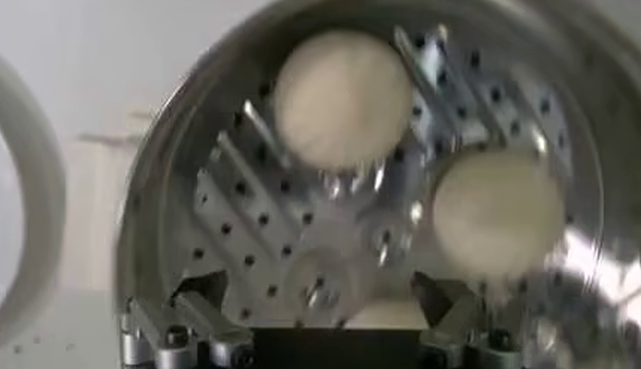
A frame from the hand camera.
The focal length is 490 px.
Of point (333,184) and point (96,304), the more remote from the camera is point (96,304).
The depth gap between point (332,280) and the farther point (112,5) is 0.08 m.
Point (184,138) is at a depth of 0.28 m.
The photo places point (535,254) at a depth of 0.28 m.
Measured point to point, point (333,184) and point (535,254) are 0.12 m apart.
The direct distance between point (332,280) and point (96,304) works out to 0.27 m.
Point (206,159) sits 0.29 m from the camera.
